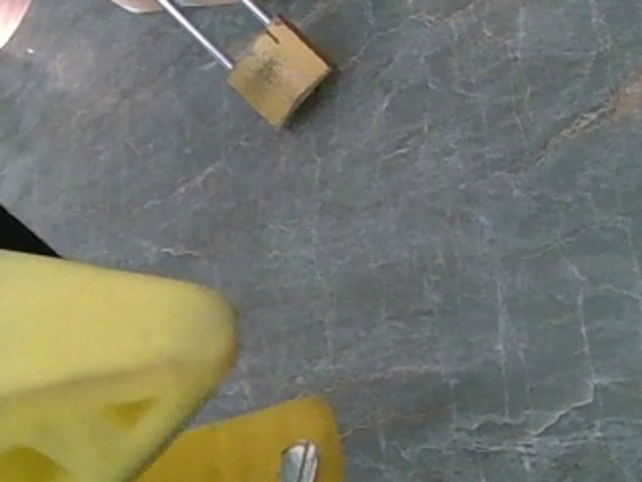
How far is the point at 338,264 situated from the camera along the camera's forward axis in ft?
0.803

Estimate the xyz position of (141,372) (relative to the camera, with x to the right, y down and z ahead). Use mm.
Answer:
(-20, 15, 86)

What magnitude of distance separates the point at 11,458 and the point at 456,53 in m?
0.186

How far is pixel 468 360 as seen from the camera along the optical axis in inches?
8.08

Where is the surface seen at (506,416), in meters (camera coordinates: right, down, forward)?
(0.045, 0.043, 0.194)

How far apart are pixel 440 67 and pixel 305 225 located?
2.60 inches

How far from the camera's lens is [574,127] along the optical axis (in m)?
0.204

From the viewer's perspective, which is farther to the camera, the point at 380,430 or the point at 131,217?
the point at 131,217

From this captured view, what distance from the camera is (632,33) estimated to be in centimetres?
20.0

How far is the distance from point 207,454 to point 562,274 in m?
0.112

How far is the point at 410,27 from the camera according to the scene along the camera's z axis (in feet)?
0.827

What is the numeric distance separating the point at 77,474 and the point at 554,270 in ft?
0.459

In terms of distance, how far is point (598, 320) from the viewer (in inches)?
7.31

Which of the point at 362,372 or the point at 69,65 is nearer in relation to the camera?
the point at 362,372

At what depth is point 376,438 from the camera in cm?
21.8

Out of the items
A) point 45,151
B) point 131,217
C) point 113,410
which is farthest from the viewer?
point 45,151

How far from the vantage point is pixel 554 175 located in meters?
0.203

